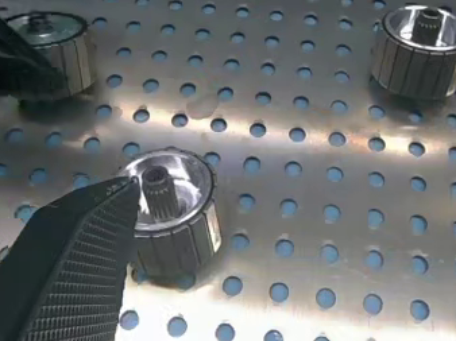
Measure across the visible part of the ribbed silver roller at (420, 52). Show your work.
Physical size ≈ 4.0 cm
Edges: (410, 96), (431, 7)
Apparent size = √((431 - 410)² + (96 - 7)²) = 91 px
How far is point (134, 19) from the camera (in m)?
0.257
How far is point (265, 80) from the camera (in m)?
0.239
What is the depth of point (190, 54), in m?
0.247
